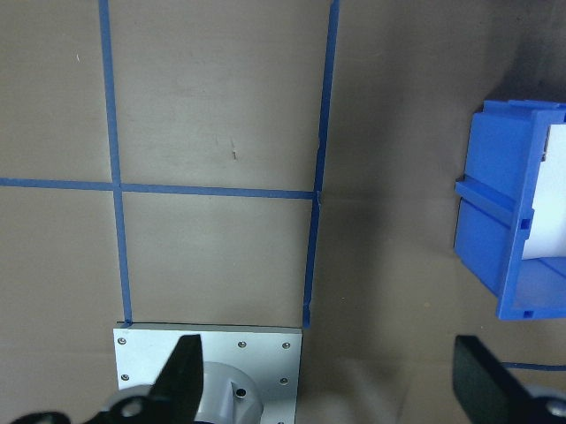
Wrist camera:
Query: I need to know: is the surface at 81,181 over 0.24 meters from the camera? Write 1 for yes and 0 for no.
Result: 1
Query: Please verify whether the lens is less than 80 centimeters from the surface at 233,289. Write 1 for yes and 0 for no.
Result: 1
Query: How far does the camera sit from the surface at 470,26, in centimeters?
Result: 44 centimeters.
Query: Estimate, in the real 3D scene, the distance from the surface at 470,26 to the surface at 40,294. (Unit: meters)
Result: 0.61 meters.
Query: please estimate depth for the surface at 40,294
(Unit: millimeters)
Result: 529 millimeters.
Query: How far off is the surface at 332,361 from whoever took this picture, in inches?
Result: 23 inches.
